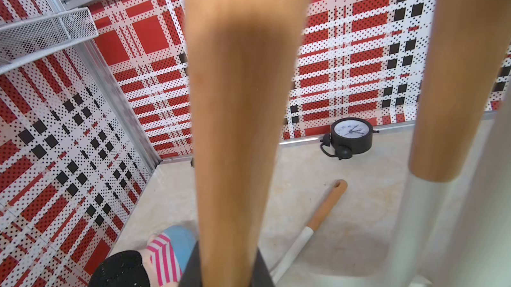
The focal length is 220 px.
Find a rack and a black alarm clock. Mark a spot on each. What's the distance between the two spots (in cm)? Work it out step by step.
Rack: at (36, 37), depth: about 36.6 cm
Black alarm clock: at (349, 138), depth: about 48.3 cm
Difference in the image plane: about 62.3 cm
Depth difference = 48.3 - 36.6 = 11.7 cm
Straight-line distance = sqrt(difference in the image plane^2 + depth difference^2) = sqrt(62.3^2 + 11.7^2) = 63.4 cm
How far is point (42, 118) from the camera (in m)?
0.43
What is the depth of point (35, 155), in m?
0.41
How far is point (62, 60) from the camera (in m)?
0.49
